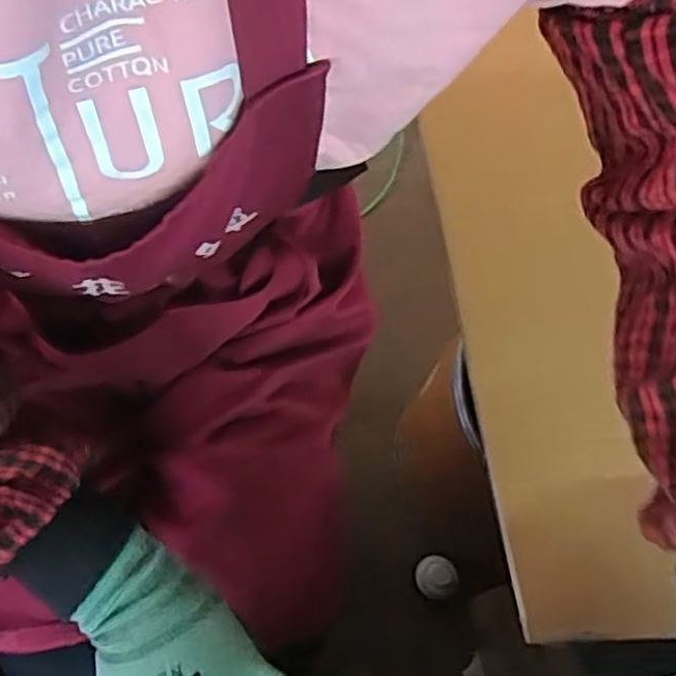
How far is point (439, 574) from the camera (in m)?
1.29
